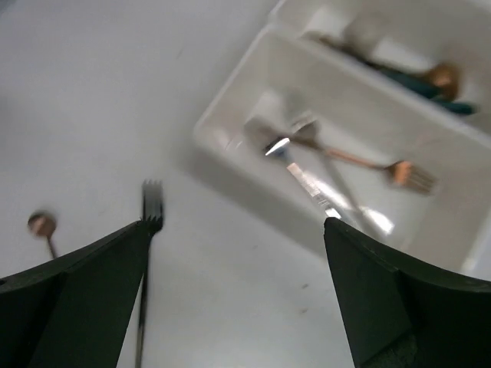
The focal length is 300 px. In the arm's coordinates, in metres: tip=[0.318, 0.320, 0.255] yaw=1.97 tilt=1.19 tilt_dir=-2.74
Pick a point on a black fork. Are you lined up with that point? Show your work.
Black fork: at (152, 218)
Going straight down, the gripper lands at: (245, 259)
Offset right in the image ≈ -0.111 m
Offset up in the image ≈ 0.050 m
Image right, in the arm's axes = (cos(yaw), sin(yaw)) = (cos(1.97), sin(1.97)) = (-0.389, 0.921)
Image up, in the arm's axes = (-sin(yaw), cos(yaw)) = (-0.921, -0.389)
Move = offset right · image right + offset up · image up = -0.111 · (-0.389, 0.921) + 0.050 · (-0.921, -0.389) = (-0.003, -0.122) m
Target = tip + move = (0.318, 0.320) + (-0.003, -0.122) = (0.315, 0.198) m
Distance to move = √((-0.003)² + (-0.122)²) = 0.122 m
Lined up (within 0.02 m)? 0.122 ≥ 0.02, so no
